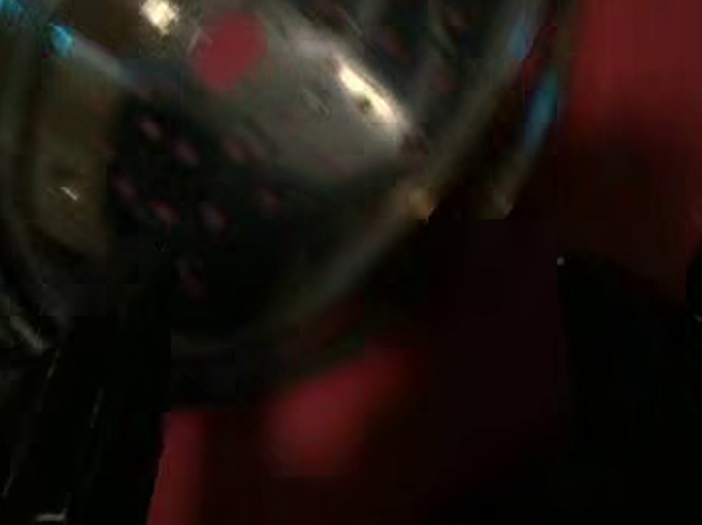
- More than 7 centimetres between the camera and the spot at (67, 268)? (yes/no)
- Yes.
- Estimate how far from the lens the spot at (616, 105) is. No need to be exact. Spell it out.
- Twelve centimetres.
- the depth at the spot at (25, 254)? No need to be exact. Spell it out.
- Eighteen centimetres.
- Estimate how far from the lens the spot at (598, 218) is. No need to be exact. Spell it out.
- Twelve centimetres.
- Is the spot at (562, 318) more than 20 centimetres from where the picture was taken? (yes/no)
- No.
- Which one's further back, the spot at (308, 15) or the spot at (672, 15)?
- The spot at (308, 15).
